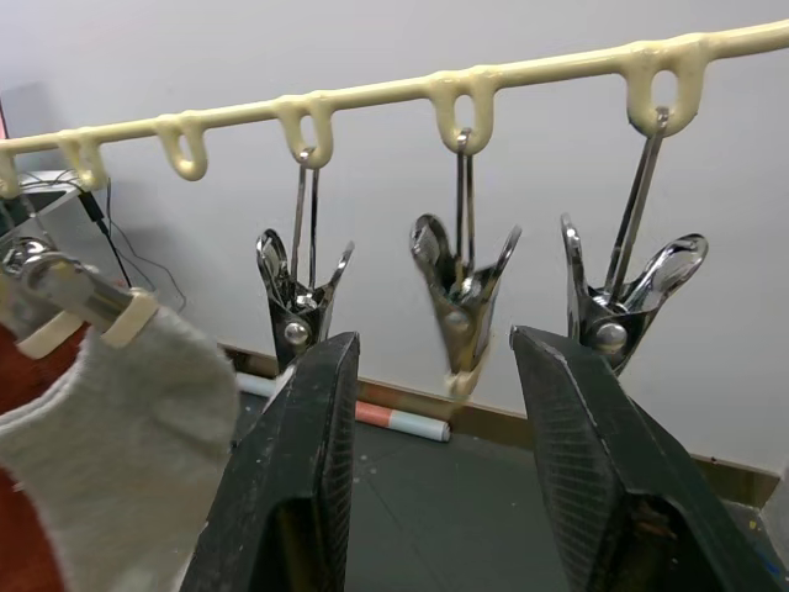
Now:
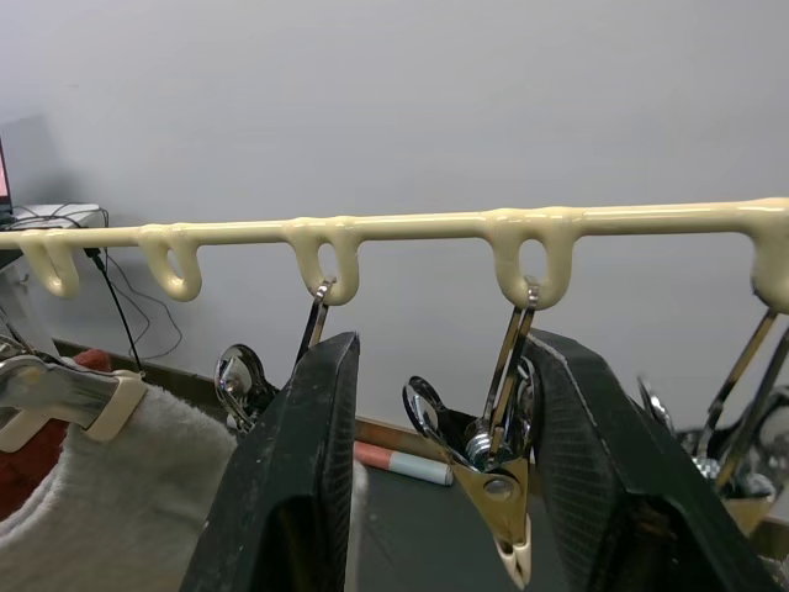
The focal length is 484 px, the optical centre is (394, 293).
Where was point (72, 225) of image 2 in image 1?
[75, 189]
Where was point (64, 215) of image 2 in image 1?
[67, 180]
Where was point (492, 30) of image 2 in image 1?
out of view
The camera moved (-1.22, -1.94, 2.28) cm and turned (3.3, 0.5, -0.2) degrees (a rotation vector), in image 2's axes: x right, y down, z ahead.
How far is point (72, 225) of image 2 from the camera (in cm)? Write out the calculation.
In image 1: (75, 189)
Lens distortion: small
With the camera's turn undone = (75, 189) rotated by (-3.3, -0.5, 0.2) degrees = (73, 216)
Disparity in y = 216 - 225 = -9 px, too small to triangulate
Depth ~ 90.3 cm
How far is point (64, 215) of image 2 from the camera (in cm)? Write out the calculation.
In image 1: (67, 180)
Lens distortion: small
With the camera's turn undone = (67, 180) rotated by (-3.3, -0.5, 0.2) degrees = (65, 207)
Disparity in y = 207 - 215 = -8 px, too small to triangulate
Depth ~ 91.9 cm
